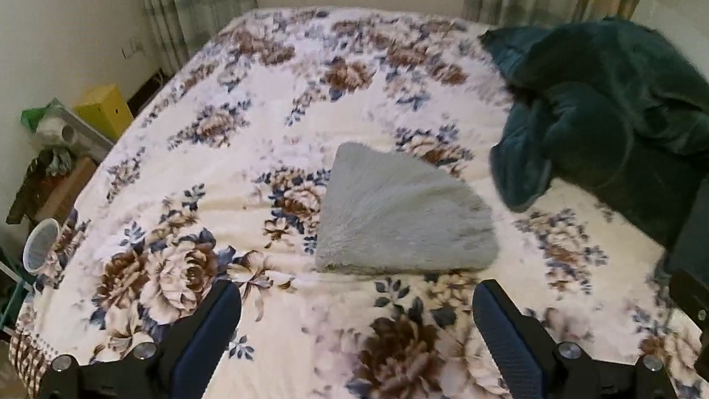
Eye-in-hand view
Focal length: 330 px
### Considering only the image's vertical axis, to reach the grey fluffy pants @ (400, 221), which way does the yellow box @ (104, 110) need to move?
down

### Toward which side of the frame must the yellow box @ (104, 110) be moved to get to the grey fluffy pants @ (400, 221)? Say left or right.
right

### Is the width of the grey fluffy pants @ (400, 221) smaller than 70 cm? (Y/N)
Y

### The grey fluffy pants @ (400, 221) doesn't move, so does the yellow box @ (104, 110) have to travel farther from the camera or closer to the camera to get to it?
closer

